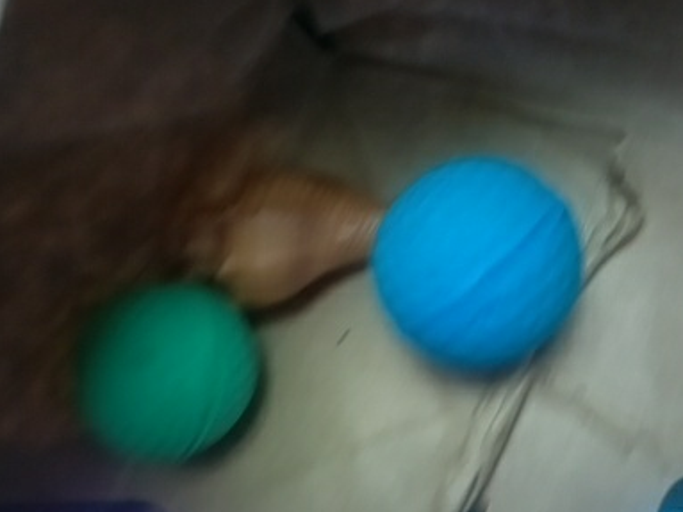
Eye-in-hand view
> From the blue ball at pixel column 477, row 264, how far is the green ball at pixel column 170, row 370? Tell me briefly.
Best guess: 6.9 centimeters.
> is the blue ball at pixel column 477, row 264 behind the green ball at pixel column 170, row 370 depth-wise
No.
> Give me the depth of the spot at pixel column 57, row 478. Answer in a sentence.
It's 14.9 centimeters away.
> What is the Euclidean distance between the spot at pixel column 493, row 375 and the spot at pixel column 229, row 379? Answer in a sentence.
They're about 5.9 centimeters apart.
> how far away is the spot at pixel column 295, row 261 from the spot at pixel column 518, row 266
Tell me briefly.
5.5 centimeters or so.
> Find the distance between the spot at pixel column 280, row 388 and the camera. Answer in a sentence.
Its depth is about 14.6 centimeters.
> What depth does the camera see the spot at pixel column 229, row 379 at? Tell me briefly.
Estimated at 13.2 centimeters.
